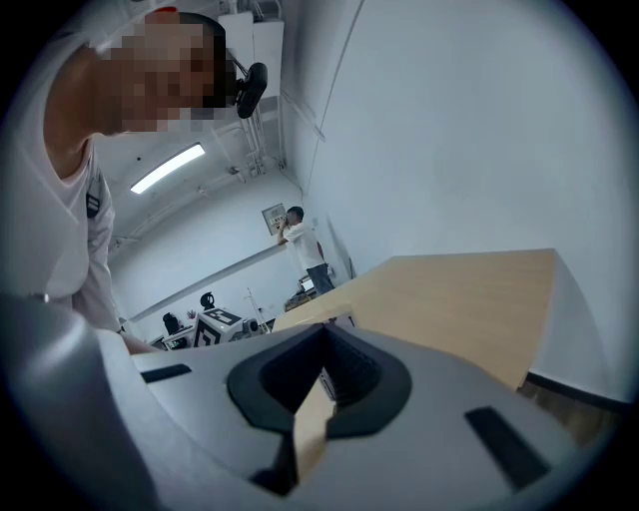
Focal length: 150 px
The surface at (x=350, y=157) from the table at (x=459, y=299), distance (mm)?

1155mm

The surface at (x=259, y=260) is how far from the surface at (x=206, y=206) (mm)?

1627mm

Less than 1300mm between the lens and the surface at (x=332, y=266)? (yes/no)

no

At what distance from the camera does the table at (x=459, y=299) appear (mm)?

338mm

